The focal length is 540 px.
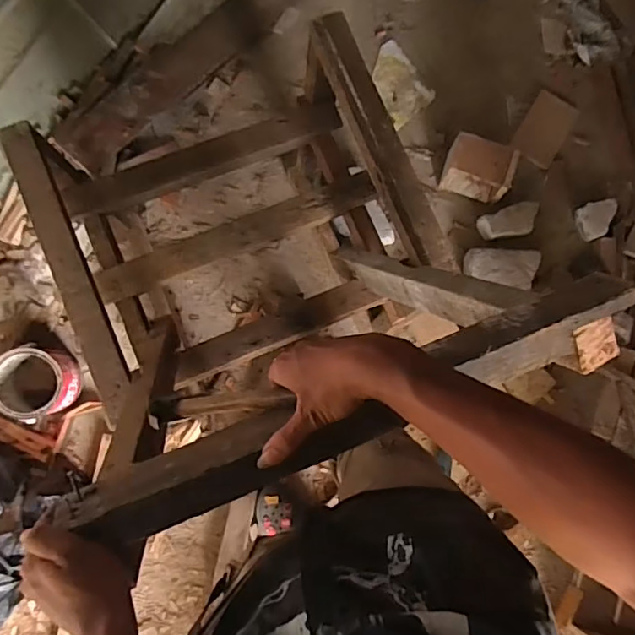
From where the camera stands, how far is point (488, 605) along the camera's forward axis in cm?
35.5

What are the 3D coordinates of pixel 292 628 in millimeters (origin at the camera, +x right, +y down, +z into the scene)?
(-18, 227, 381)

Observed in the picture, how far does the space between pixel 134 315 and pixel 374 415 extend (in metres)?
0.670

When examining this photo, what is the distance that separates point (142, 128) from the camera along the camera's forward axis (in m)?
1.406

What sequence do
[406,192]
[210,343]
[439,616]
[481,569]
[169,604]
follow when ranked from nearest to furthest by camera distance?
[439,616], [481,569], [406,192], [210,343], [169,604]

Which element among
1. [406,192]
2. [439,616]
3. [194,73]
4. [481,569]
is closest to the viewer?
[439,616]

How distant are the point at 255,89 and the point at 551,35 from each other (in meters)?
0.842

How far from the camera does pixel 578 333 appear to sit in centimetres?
51.3

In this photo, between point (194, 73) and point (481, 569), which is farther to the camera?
point (194, 73)

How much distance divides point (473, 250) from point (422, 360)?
1064mm

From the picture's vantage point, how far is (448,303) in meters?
0.728

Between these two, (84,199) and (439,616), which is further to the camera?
(84,199)

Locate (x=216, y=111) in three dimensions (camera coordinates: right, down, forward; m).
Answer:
(-0.261, -0.535, 1.465)

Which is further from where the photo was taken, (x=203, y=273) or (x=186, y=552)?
(x=203, y=273)

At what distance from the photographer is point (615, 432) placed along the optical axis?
52.19 inches

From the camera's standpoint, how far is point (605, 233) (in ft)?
4.629

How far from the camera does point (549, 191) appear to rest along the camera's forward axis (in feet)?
4.799

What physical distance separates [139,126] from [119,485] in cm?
115.5

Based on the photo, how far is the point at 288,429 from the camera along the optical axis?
447 mm

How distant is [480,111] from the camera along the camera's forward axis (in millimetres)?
1506

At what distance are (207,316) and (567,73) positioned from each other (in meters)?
1.192

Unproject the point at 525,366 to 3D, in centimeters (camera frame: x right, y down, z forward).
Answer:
(19.6, 4.7, 50.2)

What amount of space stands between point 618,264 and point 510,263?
1.037 ft
